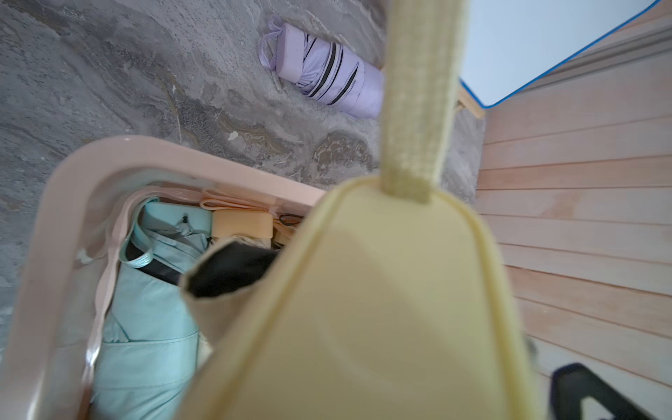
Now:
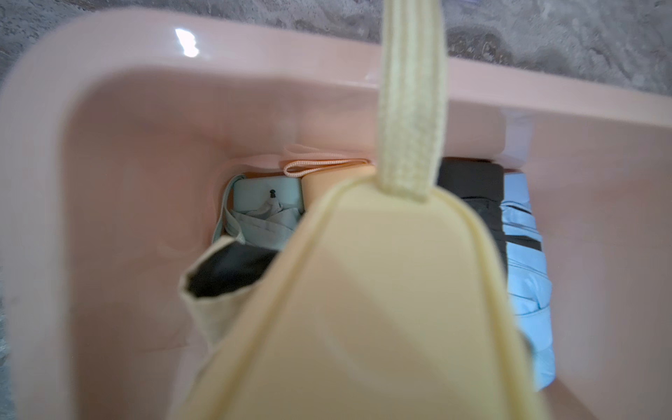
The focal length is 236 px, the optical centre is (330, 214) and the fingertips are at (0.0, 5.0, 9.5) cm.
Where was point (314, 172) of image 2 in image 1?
[225, 209]
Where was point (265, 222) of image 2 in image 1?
[175, 241]
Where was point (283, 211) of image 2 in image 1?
[192, 235]
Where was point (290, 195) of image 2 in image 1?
[201, 223]
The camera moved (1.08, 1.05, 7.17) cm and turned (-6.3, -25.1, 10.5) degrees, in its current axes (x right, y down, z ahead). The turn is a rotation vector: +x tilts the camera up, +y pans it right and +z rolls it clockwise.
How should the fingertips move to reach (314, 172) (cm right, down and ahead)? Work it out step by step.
Same point in image 1: (225, 209)
Lens distortion: small, but non-square pixels can throw off triangulation
Depth by eye ≈ 15.2 cm
Right of the camera = (x − centre x) × depth ÷ focal length = (314 − 330) × 15.2 ÷ 236 = -1.0 cm
Down from the camera = (y − centre y) × depth ÷ focal length = (172 − 214) × 15.2 ÷ 236 = -2.7 cm
From the fingertips = (right, down, depth) − fingertips = (-1.0, -2.7, 15.2) − (0.0, 5.0, 9.5) = (-1.0, -7.7, 5.7) cm
Between the fingers? no
